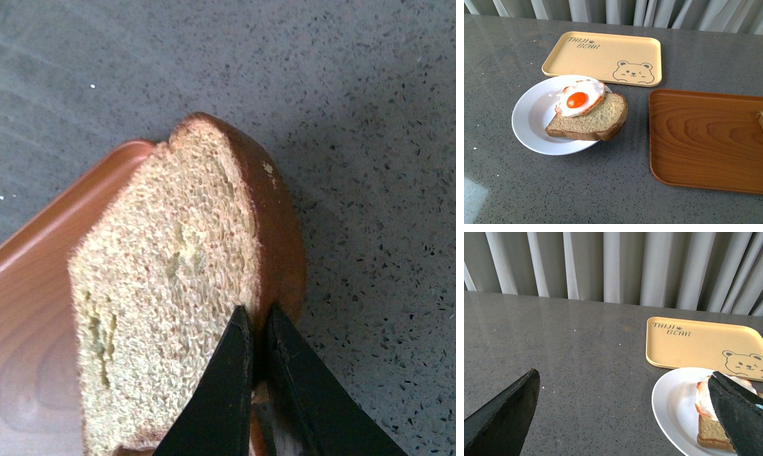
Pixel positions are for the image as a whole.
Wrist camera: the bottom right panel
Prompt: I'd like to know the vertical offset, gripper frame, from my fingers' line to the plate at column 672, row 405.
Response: down by 22.8 cm

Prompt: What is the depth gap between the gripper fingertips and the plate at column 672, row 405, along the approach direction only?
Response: approximately 17.8 cm

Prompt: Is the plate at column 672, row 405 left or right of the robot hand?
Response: right

